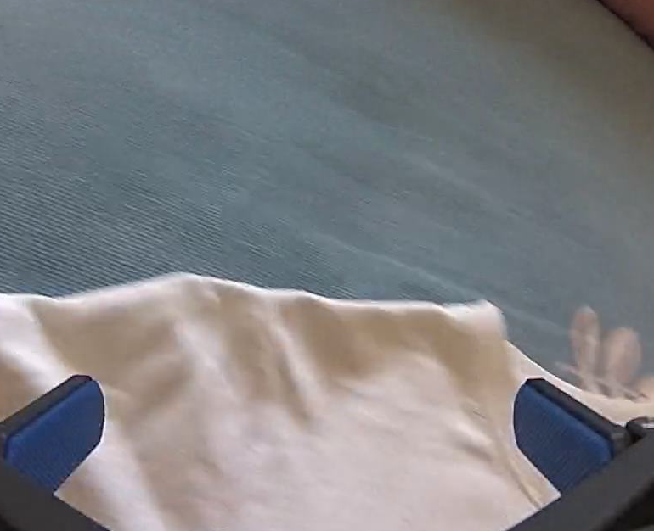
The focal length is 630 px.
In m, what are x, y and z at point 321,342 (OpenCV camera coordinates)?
(-0.002, 0.026, 0.216)

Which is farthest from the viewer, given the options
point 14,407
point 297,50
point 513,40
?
point 513,40

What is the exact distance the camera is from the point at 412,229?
27.2 cm

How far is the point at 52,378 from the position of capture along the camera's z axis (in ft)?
0.517

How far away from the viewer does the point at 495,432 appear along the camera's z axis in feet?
0.785

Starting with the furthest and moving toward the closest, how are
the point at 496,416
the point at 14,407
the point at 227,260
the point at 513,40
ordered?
the point at 513,40, the point at 496,416, the point at 227,260, the point at 14,407

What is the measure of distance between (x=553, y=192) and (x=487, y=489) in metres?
0.189

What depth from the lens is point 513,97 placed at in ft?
1.246

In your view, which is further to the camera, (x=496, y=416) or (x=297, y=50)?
(x=297, y=50)

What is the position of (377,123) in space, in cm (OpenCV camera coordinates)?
(2.4, -6.7, 29.3)

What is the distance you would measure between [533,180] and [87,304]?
25.8 cm

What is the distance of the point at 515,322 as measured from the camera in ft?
0.914

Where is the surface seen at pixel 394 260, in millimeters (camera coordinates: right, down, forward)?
(27, -2, 258)

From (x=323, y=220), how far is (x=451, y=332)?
6.7 cm

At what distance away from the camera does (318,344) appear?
0.706 feet

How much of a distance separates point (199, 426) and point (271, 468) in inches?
1.10

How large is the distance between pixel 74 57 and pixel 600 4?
59.4 cm

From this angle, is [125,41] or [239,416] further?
[125,41]

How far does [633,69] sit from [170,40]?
0.484 metres

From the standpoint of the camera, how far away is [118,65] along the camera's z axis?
22.5cm

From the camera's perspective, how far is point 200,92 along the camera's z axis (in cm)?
24.2

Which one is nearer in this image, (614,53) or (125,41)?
(125,41)

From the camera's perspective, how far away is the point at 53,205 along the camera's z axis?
7.33 inches
